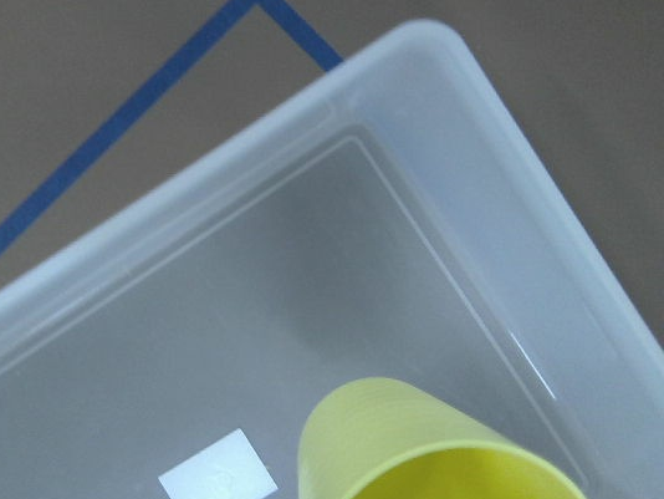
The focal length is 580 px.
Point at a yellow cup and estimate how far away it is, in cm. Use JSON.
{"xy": [434, 474], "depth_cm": 22.7}
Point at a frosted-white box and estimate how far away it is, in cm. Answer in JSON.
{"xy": [453, 188], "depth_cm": 23.5}
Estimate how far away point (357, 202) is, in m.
0.271
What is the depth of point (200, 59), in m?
0.269
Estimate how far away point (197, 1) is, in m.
0.267
